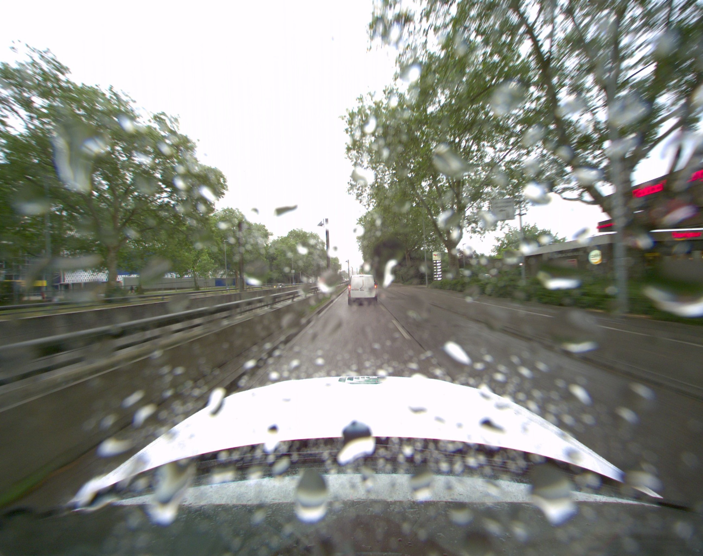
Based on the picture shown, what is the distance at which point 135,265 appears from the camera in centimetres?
4201

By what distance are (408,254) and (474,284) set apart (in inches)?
1214

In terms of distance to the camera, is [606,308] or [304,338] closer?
[304,338]

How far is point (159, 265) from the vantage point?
45423 millimetres

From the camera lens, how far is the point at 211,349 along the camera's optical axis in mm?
4106

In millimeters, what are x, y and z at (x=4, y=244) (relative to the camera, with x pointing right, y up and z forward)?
(-30664, 2777, 22897)

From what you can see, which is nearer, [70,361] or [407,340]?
[407,340]

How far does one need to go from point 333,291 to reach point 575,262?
24.4 m

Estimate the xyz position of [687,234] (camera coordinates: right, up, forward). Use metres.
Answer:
(27.66, 3.47, 21.99)

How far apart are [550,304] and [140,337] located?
18.4m

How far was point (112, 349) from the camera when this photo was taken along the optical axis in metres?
10.7

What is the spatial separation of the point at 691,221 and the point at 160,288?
88.2m

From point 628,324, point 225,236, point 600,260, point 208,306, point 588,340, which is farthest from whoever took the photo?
point 225,236

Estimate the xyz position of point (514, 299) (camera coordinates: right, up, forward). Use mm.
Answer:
(8452, -1210, 14081)

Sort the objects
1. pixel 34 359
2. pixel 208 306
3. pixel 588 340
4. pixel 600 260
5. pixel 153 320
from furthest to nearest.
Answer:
1. pixel 600 260
2. pixel 208 306
3. pixel 153 320
4. pixel 34 359
5. pixel 588 340

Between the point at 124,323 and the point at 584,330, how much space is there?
53.3 ft

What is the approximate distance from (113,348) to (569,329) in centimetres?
1592

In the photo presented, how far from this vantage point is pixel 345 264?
48.3ft

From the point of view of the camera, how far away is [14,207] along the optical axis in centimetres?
2025

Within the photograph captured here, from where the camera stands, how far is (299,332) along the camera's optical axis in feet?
25.3

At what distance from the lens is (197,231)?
34423 millimetres

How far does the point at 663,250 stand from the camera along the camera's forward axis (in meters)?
22.5

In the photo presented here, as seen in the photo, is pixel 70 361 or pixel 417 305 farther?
pixel 417 305
